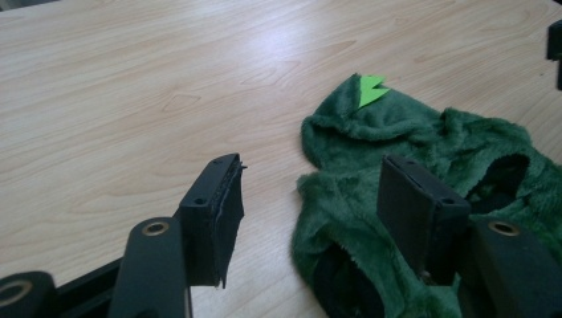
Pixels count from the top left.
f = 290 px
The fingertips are 7.8 cm off the table.
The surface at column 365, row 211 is 1.7 cm above the table.
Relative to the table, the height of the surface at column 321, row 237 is 1.6 cm.
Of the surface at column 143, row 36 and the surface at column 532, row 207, the surface at column 143, row 36 is lower.
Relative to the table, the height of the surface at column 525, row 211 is 2.6 cm.
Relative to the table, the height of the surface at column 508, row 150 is 4.1 cm.
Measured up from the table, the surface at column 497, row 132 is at 3.4 cm.
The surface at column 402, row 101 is 1.8 cm above the table.
